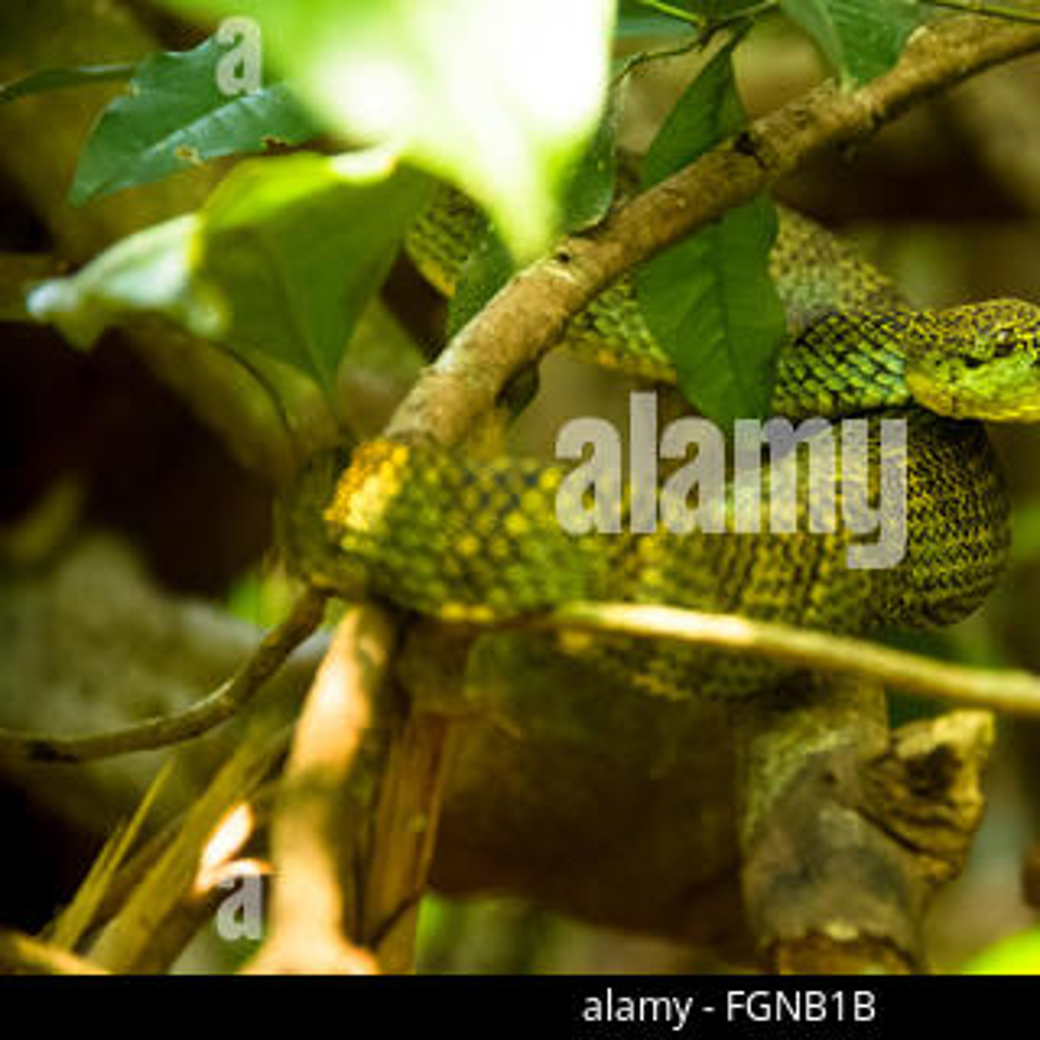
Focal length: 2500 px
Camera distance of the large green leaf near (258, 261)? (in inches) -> 15.8 inches
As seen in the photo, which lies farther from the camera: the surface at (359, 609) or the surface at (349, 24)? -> the surface at (359, 609)
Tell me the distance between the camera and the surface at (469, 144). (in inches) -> 13.3 inches
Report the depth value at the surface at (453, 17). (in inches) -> 13.4 inches
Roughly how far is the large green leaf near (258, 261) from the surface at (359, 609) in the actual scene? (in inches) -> 2.3 inches
